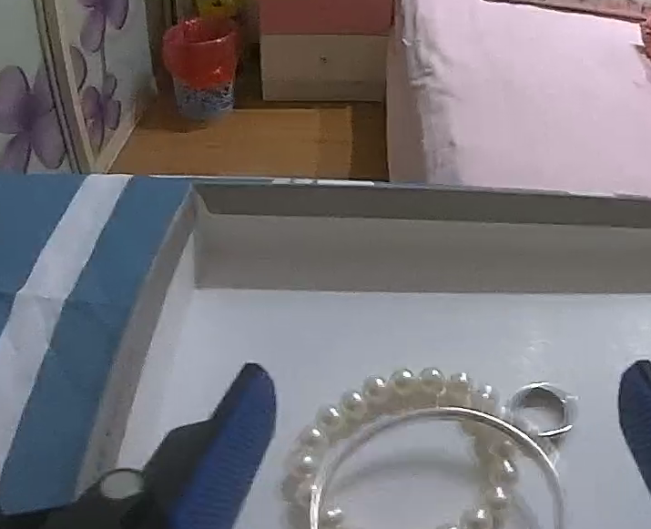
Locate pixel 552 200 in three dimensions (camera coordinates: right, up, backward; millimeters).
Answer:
(92, 26, -215)

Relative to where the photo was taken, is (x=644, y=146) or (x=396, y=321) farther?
(x=644, y=146)

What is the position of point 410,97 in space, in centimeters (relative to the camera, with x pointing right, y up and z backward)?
(17.5, 35.7, -115.5)

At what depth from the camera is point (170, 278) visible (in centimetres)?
19.9

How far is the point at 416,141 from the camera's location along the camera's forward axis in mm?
1024

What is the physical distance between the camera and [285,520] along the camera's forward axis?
0.506ft

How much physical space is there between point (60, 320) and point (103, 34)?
5.146 ft

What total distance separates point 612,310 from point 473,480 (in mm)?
98

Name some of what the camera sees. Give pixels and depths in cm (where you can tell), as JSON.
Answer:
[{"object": "white tray", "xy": [543, 330], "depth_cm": 20.2}, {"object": "pink bed", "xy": [588, 111], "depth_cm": 97.4}, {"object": "silver ring", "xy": [547, 412]}]

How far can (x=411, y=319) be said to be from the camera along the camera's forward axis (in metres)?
0.210

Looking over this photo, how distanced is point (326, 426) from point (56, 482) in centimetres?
9.6

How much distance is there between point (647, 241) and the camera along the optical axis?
8.48 inches

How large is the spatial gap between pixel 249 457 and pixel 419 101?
40.93 inches

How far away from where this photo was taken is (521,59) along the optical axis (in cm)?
113.9

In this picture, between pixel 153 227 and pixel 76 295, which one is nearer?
pixel 76 295

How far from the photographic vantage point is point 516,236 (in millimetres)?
220

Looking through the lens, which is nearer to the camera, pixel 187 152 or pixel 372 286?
pixel 372 286

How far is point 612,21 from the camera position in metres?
1.374
